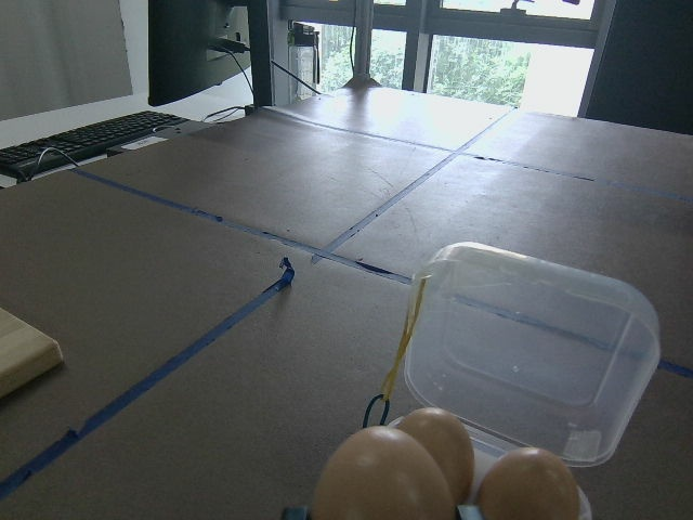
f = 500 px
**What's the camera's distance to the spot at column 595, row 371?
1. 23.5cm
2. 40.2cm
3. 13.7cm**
1. 23.5cm

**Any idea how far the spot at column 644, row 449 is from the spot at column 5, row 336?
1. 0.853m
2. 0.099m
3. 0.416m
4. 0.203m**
3. 0.416m

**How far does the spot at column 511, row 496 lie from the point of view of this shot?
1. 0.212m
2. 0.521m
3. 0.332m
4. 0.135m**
1. 0.212m

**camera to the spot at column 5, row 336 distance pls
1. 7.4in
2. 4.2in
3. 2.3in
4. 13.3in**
4. 13.3in

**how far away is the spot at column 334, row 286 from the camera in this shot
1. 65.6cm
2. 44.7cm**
2. 44.7cm

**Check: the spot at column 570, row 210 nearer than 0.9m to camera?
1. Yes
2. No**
1. Yes

